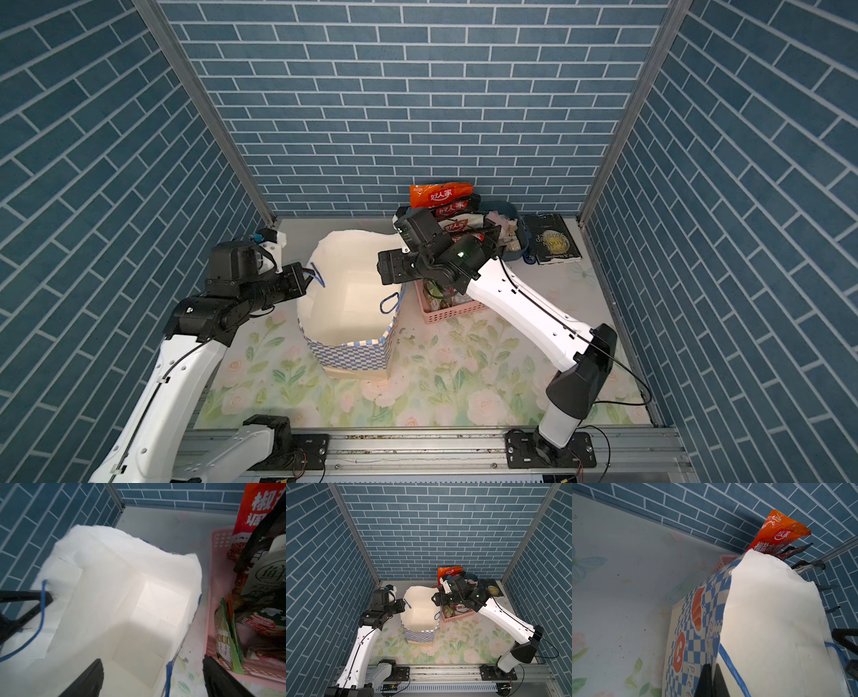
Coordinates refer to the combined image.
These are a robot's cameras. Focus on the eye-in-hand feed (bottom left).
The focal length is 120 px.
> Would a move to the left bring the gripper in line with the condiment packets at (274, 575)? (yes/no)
no
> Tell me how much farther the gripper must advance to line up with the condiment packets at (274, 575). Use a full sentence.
Along the tool axis, the condiment packets at (274, 575) sits beyond the tool tip by 12.3 cm.
